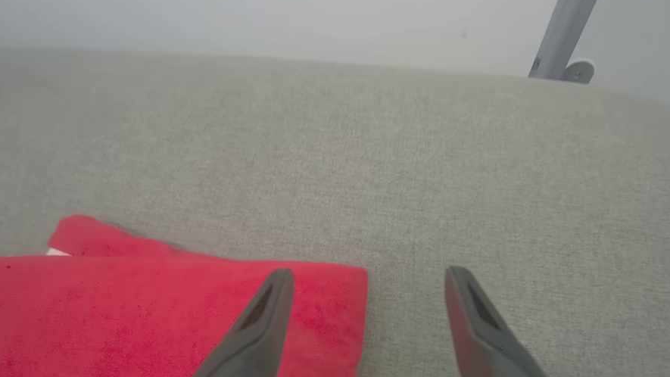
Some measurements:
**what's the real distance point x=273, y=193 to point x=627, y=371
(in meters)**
0.243 meters

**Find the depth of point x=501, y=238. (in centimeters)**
24.3 centimeters

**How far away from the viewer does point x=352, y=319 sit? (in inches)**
7.7 inches

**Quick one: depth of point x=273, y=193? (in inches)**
10.8 inches

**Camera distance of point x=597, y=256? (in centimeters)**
23.0 centimeters

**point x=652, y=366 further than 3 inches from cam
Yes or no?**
yes

